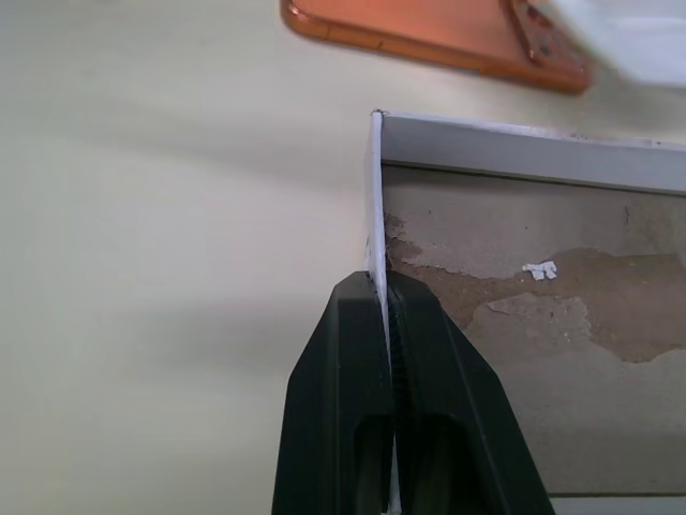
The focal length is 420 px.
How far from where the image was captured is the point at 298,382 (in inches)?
2.56

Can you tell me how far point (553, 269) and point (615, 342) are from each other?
0.026m

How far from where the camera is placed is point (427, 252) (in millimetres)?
115

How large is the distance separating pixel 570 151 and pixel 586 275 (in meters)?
0.037

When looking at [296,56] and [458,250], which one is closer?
[458,250]

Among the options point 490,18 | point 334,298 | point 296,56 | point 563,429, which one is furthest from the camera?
point 490,18

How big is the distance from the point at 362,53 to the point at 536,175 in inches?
3.45

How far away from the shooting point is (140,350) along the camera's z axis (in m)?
0.099

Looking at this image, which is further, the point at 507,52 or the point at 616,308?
the point at 507,52

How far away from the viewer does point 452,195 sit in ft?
0.407

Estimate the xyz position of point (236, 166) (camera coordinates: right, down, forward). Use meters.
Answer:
(-0.031, -0.027, 0.129)

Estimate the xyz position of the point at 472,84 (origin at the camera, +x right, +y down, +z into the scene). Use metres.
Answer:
(0.058, -0.075, 0.182)

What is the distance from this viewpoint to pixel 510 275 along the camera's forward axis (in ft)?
0.393

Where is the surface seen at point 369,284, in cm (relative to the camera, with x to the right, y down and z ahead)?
(0.6, 0.6, 8.6)

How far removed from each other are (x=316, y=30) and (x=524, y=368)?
145 millimetres

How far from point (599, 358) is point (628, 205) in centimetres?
5.6

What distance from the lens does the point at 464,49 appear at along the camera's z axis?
18.7cm

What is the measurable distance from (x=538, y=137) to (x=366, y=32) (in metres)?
0.092

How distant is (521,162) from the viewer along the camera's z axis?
12.6 cm

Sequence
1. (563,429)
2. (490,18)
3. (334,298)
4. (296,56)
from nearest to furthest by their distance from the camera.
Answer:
(334,298)
(563,429)
(296,56)
(490,18)

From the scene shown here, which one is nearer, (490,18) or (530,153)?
(530,153)

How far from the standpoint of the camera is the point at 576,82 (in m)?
0.207

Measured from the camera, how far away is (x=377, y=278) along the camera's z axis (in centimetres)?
8.7
